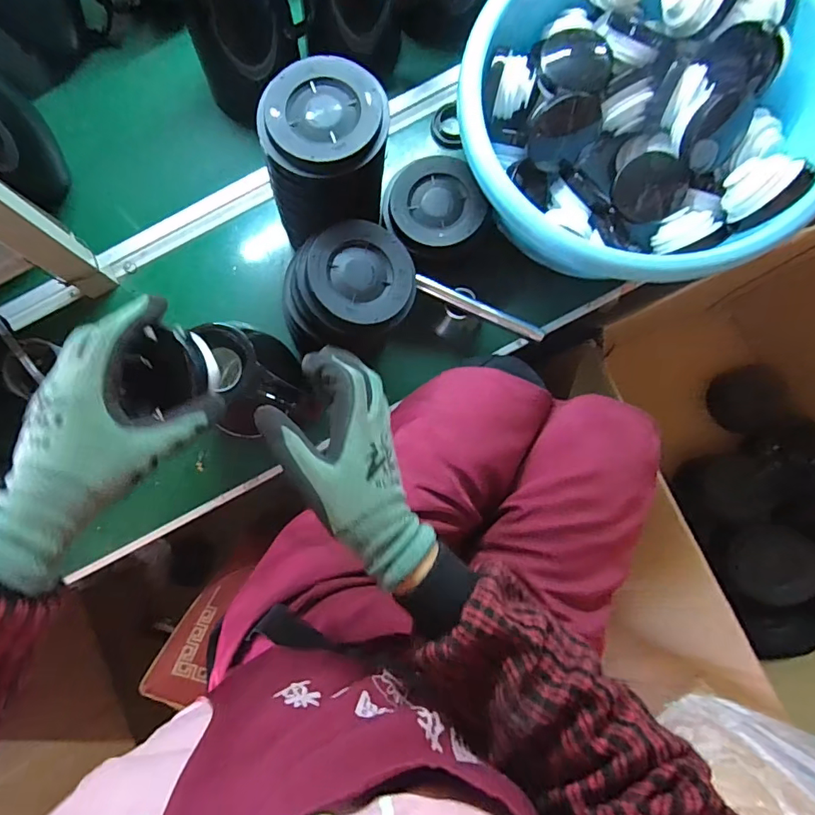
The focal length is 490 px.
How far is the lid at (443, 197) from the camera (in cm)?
53.6
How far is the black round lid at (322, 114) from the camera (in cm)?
44.1
